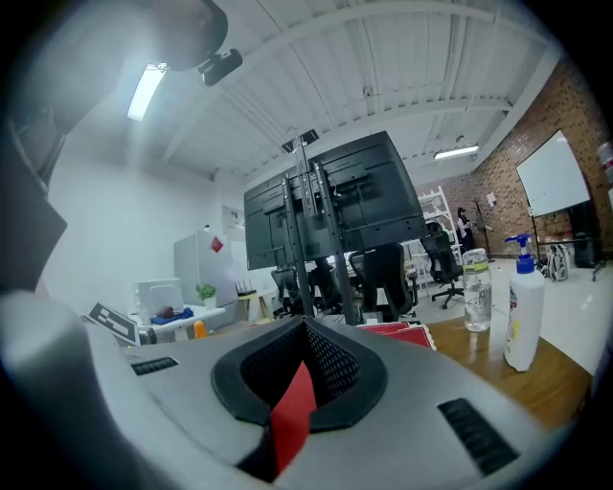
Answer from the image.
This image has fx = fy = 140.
(1) Distance from camera to the point at (437, 208): does it exceed 20 feet?
Solution: No.
(2) From where this photo was taken, how far away is the point at (374, 290)?
Solution: 4.3 feet.
(3) Are the camera and the point at (262, 233) separated by more than 7.9 feet?
Solution: No.
(4) How distant is the point at (262, 233) from the point at (437, 208)?
Solution: 14.2 feet.
(5) How much extra distance from the camera does the point at (422, 179) have compared with the point at (396, 294)?
Solution: 6.6 feet.
(6) How far off is the point at (361, 167) from whoever took this picture?
Solution: 2.4 feet.
(7) From where this photo was taken, how far away is the point at (409, 219)?
Solution: 2.1 feet.
